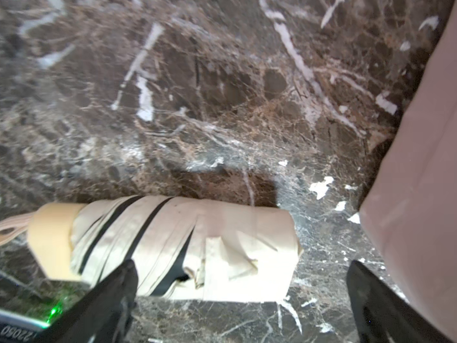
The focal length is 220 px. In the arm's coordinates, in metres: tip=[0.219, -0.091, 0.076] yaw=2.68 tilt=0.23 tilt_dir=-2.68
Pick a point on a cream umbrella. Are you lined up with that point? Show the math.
Cream umbrella: pixel (223, 240)
Where the gripper would land: (234, 231)
Error right in the image ≈ -0.006 m
Error up in the image ≈ -0.003 m
Image right, in the arm's axes = (cos(yaw), sin(yaw)) = (cos(2.68), sin(2.68)) = (-0.895, 0.445)
Image up, in the arm's axes = (-sin(yaw), cos(yaw)) = (-0.445, -0.895)
Move = error right × image right + error up × image up = -0.006 × (-0.895, 0.445) + (-0.003) × (-0.445, -0.895) = (0.007, 0.000) m
Target = tip + move = (0.219, -0.091) + (0.007, 0.000) = (0.226, -0.091) m
Distance to move = √(0.007² + 0.000²) = 0.007 m
Lined up (within 0.02 m)? 0.007 < 0.02, so yes
